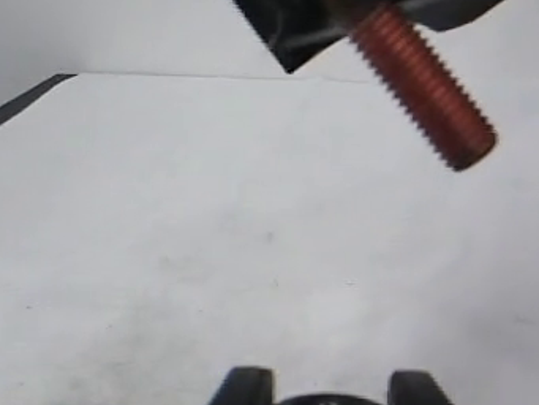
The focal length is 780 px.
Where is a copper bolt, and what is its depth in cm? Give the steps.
Location: (391, 45)
Edges: (368, 16), (481, 159)
Apparent size = sqrt((481 - 368)^2 + (159 - 16)^2) = 182 px
Real size: about 2.7 cm
Depth = focal length * real size / apparent size = 780 * 2.7 / 182 = 11.6 cm
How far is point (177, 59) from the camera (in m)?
0.788
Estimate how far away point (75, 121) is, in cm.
73.8
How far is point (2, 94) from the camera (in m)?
0.867
